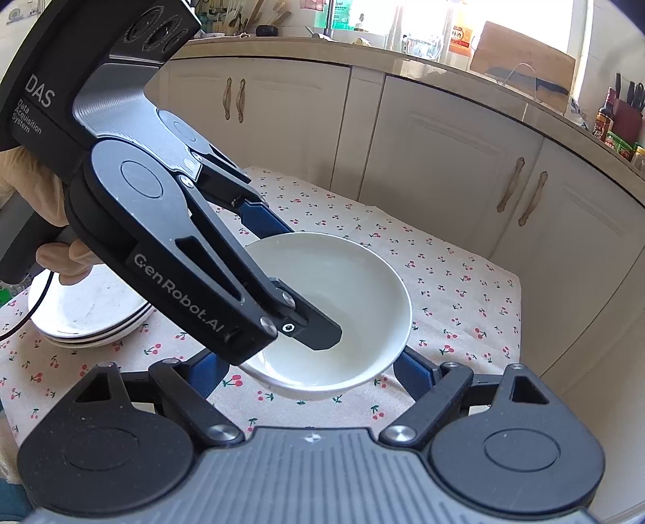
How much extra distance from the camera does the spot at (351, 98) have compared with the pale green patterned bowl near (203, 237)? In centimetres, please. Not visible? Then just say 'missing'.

missing

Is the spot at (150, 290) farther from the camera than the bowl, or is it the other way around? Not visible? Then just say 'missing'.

the bowl

